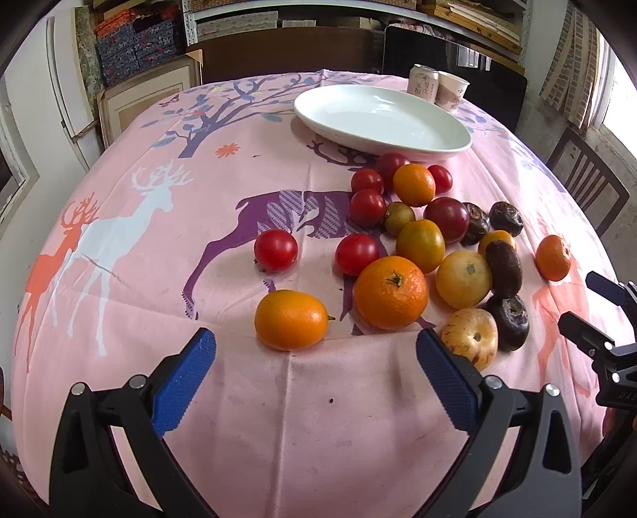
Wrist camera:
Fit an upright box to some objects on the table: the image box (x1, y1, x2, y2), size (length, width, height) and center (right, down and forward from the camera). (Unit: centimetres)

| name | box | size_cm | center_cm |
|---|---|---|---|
| red cherry tomato | [254, 229, 298, 273] | [2.8, 2.3, 2.2] | [-2.8, -0.3, 16.5] |
| red cherry tomato | [349, 188, 386, 227] | [2.7, 2.1, 2.6] | [3.8, -3.7, 19.0] |

